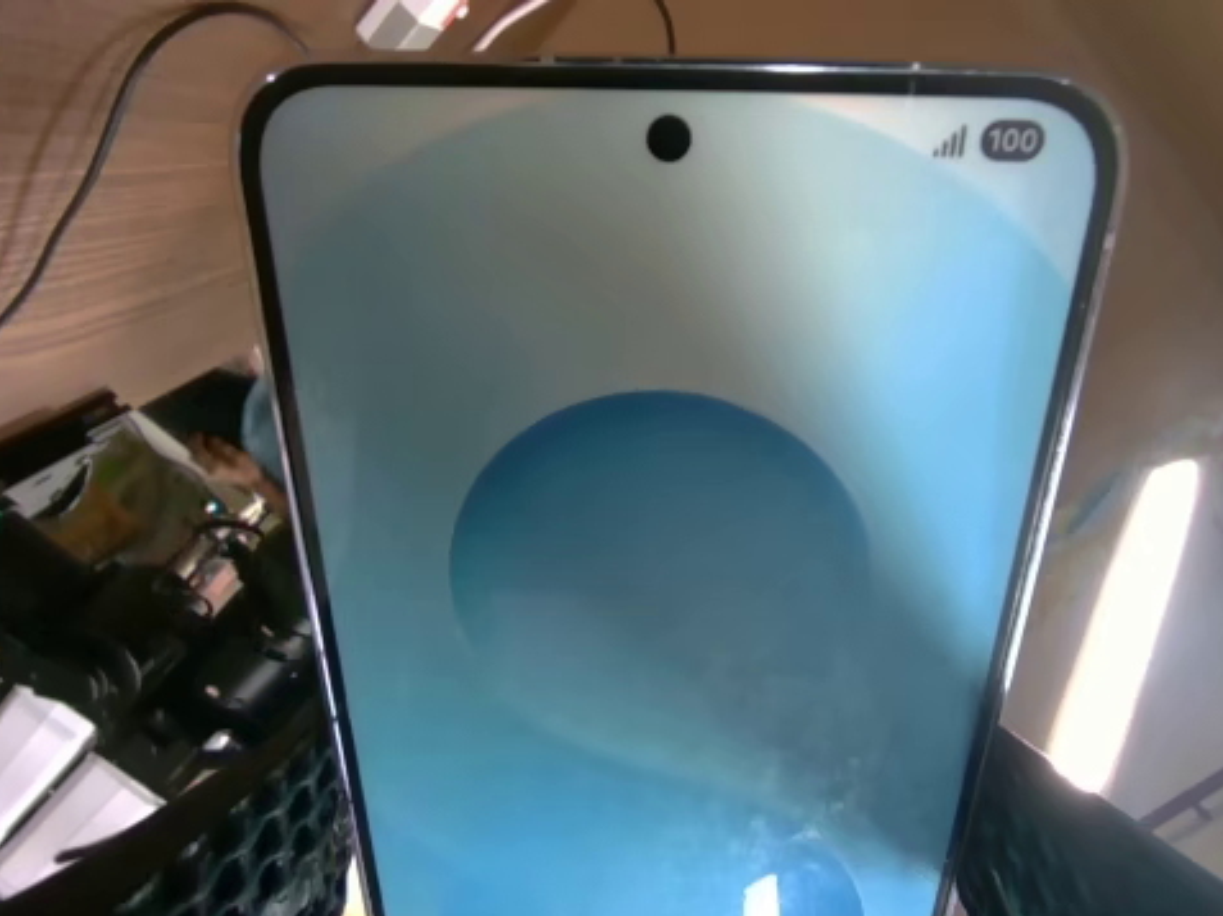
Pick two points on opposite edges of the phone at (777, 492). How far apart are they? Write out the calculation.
Actual span ≈ 7.1 cm
Endpoints: (291, 492), (1049, 492)
Span in pixels = 1049 - 291 = 758 px
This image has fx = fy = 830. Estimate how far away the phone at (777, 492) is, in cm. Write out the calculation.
Depth = focal length · actual span / span in pixels = 830 · 7.1 / 758 = 7.8 cm
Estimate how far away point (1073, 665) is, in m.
2.209
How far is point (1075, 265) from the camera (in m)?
0.068
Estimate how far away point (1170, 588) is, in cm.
228.5
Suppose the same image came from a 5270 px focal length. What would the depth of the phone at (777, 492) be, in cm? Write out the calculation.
Depth = focal length · actual span / span in pixels = 5270 · 7.1 / 758 = 49.4 cm
